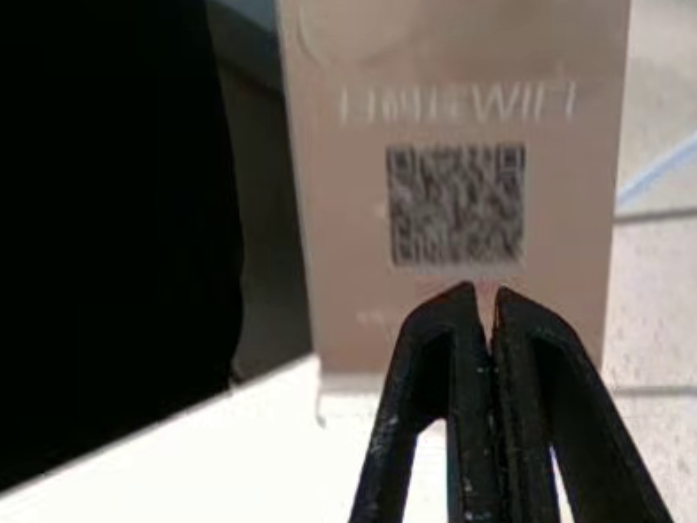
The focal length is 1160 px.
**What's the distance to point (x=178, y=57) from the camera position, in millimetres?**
522 millimetres.

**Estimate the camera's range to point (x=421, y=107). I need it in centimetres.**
Estimated at 35.5 centimetres.

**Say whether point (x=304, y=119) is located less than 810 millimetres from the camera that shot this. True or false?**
true

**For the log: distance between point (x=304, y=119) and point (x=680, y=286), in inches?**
That's roughly 6.9 inches.

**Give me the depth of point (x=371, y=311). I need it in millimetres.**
Roughly 396 millimetres.

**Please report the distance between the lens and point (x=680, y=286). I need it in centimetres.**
44.7 centimetres from the camera.

